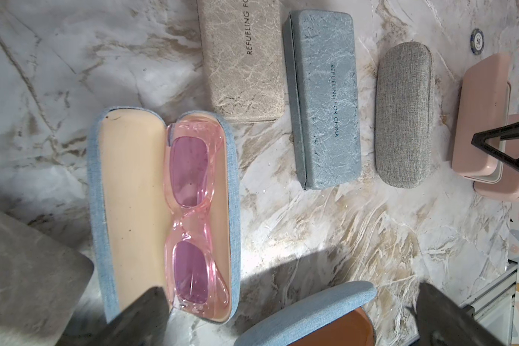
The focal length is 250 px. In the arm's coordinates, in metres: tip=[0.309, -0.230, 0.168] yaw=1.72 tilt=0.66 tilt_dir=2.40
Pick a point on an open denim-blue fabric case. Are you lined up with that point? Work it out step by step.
Open denim-blue fabric case: pixel (95, 193)
Going straight down, the gripper lands at: (217, 219)
Gap right in the picture ≈ -0.070 m
Gap up in the picture ≈ 0.026 m
Picture right, in the arm's axes = (cos(yaw), sin(yaw)) = (cos(1.72), sin(1.72)) = (-0.149, 0.989)
Picture up, in the arm's axes = (-sin(yaw), cos(yaw)) = (-0.989, -0.149)
Move = gap right × picture right + gap up × picture up = -0.070 × (-0.149, 0.989) + 0.026 × (-0.989, -0.149) = (-0.015, -0.073) m
Target = tip + move = (0.309, -0.230) + (-0.015, -0.073) = (0.294, -0.303) m
Length of the move = √((-0.015)² + (-0.073)²) = 0.075 m
Lined up (within 0.02 m)? 0.075 ≥ 0.02, so no
